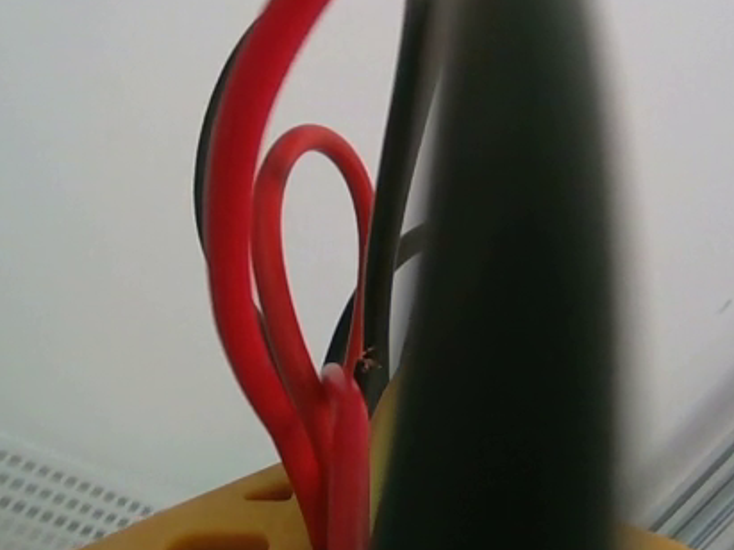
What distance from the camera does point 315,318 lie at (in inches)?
24.14

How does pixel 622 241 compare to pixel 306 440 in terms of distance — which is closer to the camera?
pixel 306 440

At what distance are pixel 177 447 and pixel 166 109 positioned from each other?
12.04 inches

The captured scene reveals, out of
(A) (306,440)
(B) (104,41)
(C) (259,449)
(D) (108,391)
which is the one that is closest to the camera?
(A) (306,440)

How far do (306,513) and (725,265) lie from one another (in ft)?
2.583

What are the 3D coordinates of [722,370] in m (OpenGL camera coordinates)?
(0.419, -0.112, -0.829)

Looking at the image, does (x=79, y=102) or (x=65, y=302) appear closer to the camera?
(x=79, y=102)

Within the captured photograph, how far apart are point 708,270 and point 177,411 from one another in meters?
0.562

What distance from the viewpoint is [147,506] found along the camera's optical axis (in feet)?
1.734

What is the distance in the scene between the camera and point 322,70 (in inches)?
20.62

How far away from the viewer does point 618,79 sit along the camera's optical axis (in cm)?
61.0

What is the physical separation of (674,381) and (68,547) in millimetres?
647

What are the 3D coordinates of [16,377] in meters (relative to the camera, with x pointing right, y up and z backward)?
(-0.282, -0.082, -0.560)

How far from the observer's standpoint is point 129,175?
1.690 feet

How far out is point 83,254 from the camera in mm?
531

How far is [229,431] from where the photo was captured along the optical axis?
0.642 meters

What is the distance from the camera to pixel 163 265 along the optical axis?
0.554 metres
